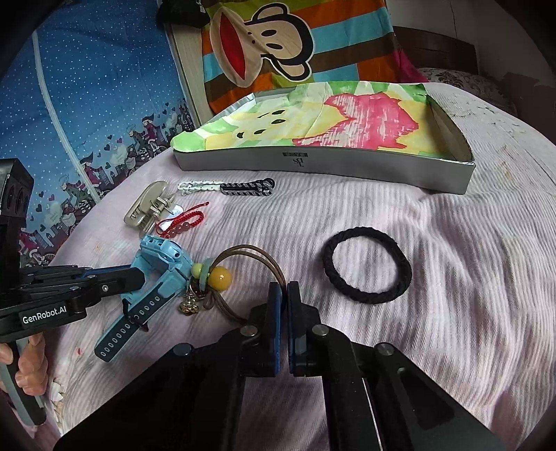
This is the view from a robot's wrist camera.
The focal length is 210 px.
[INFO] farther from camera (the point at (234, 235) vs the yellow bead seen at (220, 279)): The point at (234, 235).
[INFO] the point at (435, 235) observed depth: 11.7 cm.
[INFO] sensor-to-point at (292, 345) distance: 7.3 cm.
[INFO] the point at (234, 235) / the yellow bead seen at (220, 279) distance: 3.9 cm.
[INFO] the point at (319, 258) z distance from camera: 12.8 cm.
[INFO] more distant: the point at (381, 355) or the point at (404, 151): The point at (404, 151).
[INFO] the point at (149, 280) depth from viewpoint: 14.9 cm.
